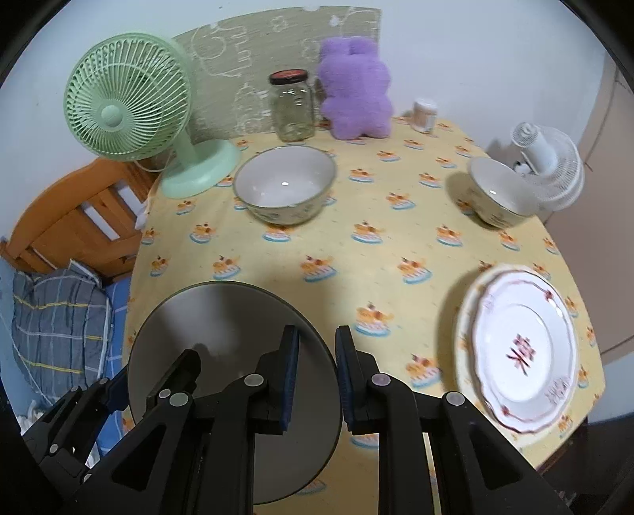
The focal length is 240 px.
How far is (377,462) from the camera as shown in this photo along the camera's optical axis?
0.174 meters

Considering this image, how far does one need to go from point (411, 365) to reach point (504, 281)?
13.5 centimetres

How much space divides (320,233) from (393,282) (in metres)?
0.111

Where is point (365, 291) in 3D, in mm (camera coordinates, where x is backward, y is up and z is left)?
(-266, -22, -55)

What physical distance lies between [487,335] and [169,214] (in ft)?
1.560

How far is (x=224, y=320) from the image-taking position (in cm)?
13.7

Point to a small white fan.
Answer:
[551, 166]

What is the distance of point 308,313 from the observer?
258 mm

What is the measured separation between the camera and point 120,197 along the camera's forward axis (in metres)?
0.486

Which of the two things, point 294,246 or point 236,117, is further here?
point 236,117

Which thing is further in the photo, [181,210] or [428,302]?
[181,210]

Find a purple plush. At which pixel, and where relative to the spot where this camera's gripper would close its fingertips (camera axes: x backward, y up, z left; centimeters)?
(357, 91), offset (-21.4, 35.6, -7.3)

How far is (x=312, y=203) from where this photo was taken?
0.254 metres

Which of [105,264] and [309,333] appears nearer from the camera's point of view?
[309,333]

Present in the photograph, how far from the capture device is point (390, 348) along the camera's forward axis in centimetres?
23.2

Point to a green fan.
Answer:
(131, 111)

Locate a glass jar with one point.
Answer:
[293,107]

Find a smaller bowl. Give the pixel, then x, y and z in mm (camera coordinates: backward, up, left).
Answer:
[495, 194], at (-298, 123, -289)

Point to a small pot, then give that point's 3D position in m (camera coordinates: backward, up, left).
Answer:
(424,115), at (-0.401, 0.330, -0.231)

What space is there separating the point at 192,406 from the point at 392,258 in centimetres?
26.6

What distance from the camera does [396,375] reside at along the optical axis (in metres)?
0.217

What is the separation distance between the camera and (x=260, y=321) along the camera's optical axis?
13.0 centimetres

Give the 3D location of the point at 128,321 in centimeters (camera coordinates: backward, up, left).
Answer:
(-26.1, -7.0, 25.9)
